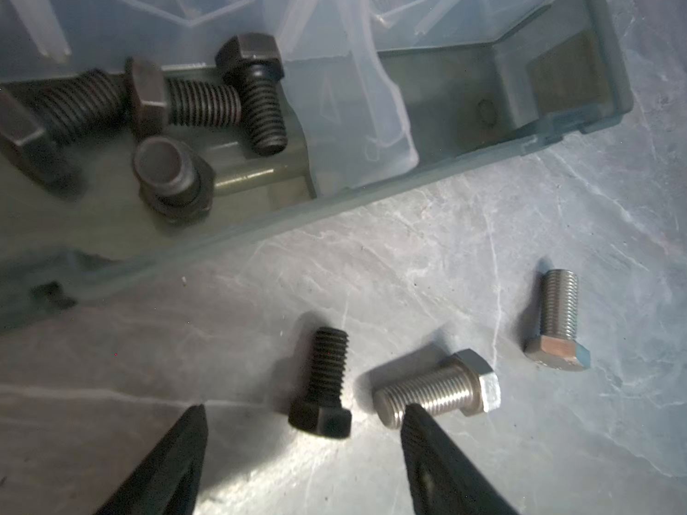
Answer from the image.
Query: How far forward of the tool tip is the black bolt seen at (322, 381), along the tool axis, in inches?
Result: 0.7 inches
